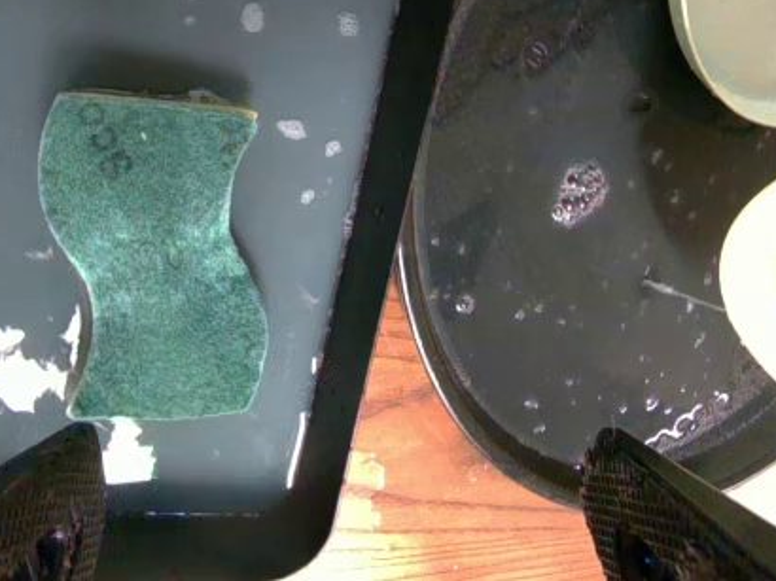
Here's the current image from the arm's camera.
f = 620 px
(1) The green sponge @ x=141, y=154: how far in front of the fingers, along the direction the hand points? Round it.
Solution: Around 13 centimetres forward.
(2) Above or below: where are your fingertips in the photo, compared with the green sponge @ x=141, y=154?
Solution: The fingertips appear below the green sponge @ x=141, y=154 in the photo.
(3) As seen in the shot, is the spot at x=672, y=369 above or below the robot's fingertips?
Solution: The spot at x=672, y=369 appears above the robot's fingertips in the shot.
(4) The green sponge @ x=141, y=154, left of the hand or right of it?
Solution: Left, as far as I can tell.
